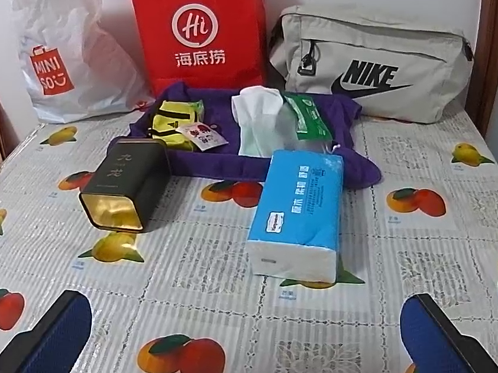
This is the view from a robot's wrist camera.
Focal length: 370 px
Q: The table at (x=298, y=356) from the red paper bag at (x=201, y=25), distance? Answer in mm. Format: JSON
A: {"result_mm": 555}
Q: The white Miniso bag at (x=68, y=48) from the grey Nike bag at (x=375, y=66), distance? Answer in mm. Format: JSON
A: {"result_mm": 540}
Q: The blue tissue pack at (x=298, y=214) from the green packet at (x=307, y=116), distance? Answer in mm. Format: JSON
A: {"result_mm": 215}
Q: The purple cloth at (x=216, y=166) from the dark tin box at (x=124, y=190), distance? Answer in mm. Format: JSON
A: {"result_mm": 140}
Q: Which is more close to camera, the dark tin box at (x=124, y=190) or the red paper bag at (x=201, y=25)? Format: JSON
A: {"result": "dark tin box"}
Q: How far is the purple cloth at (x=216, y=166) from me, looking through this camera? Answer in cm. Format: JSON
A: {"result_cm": 50.2}
